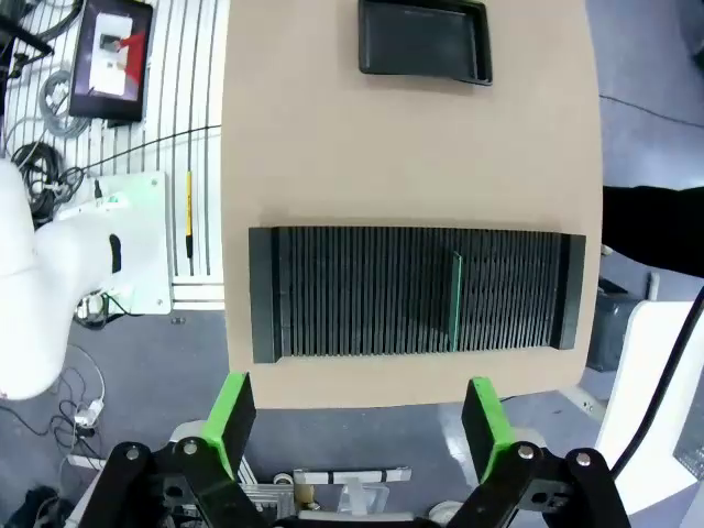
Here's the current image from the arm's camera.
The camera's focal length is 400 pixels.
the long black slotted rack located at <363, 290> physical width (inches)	7
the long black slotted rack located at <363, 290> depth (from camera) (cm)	52
